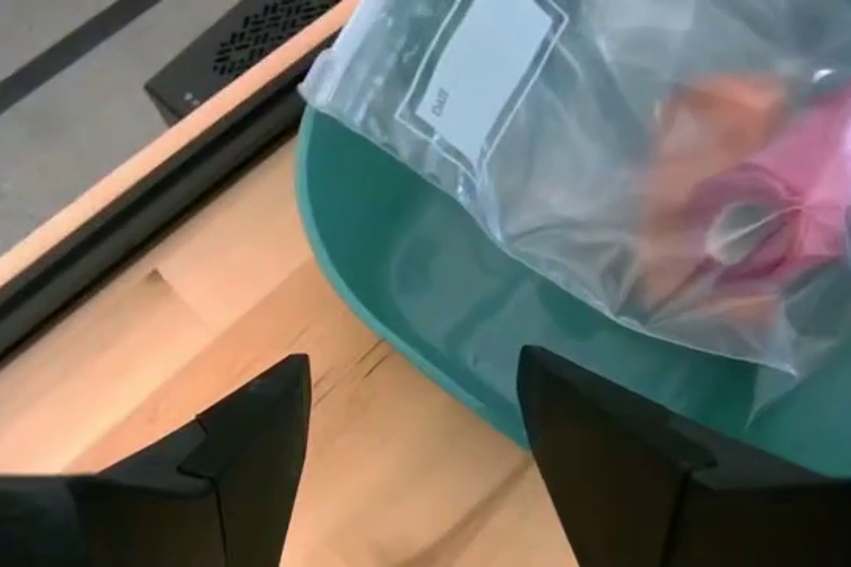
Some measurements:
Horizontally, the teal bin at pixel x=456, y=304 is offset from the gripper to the right.
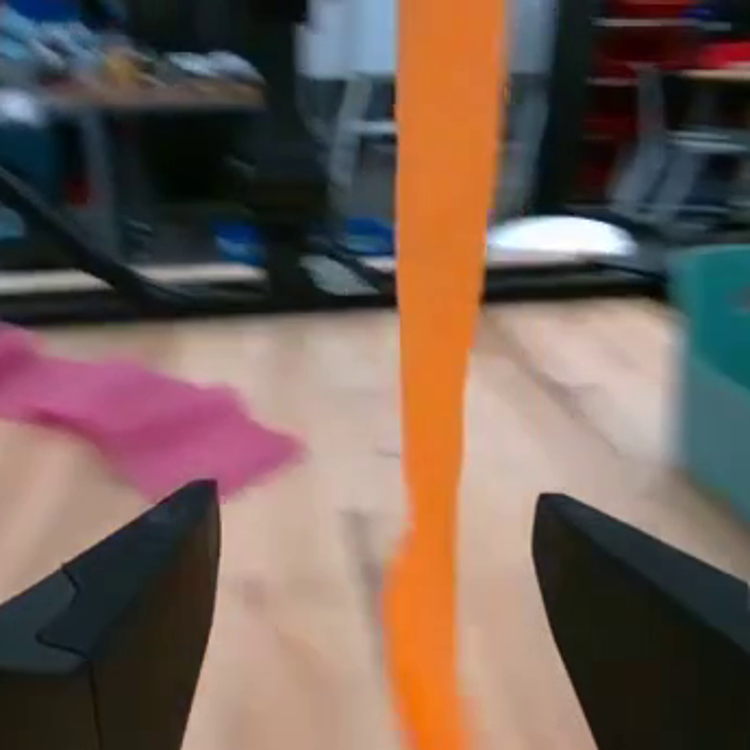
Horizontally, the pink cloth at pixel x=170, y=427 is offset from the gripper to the left.
